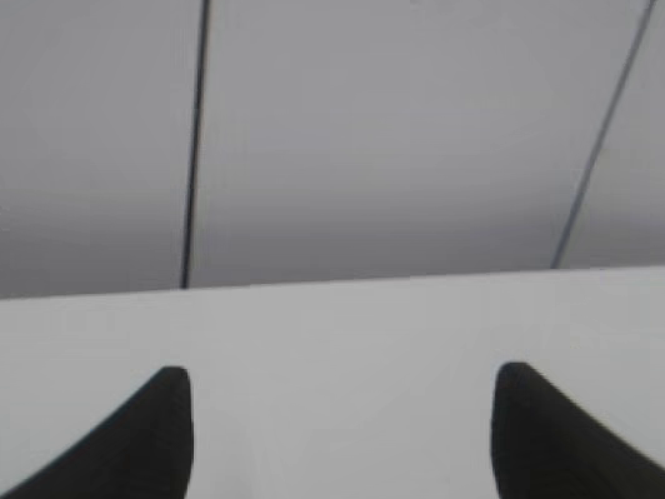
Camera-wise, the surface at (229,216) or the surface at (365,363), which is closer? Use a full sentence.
Of the surface at (229,216) and the surface at (365,363), nearest the camera position is the surface at (365,363).
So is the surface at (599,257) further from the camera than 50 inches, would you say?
no
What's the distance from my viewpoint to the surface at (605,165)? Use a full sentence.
Seen from the camera, the surface at (605,165) lies at a depth of 24 inches.
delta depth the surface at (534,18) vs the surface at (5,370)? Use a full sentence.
Taking the surface at (5,370) as the reference, the surface at (534,18) is farther away by 7 inches.
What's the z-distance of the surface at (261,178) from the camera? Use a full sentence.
From where the picture was taken, the surface at (261,178) is about 20 inches away.
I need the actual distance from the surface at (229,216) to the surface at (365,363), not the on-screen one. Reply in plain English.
Straight-line distance, the surface at (229,216) to the surface at (365,363): 8 inches.
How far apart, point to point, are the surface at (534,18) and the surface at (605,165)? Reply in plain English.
Straight-line distance, the surface at (534,18) to the surface at (605,165): 7 inches.
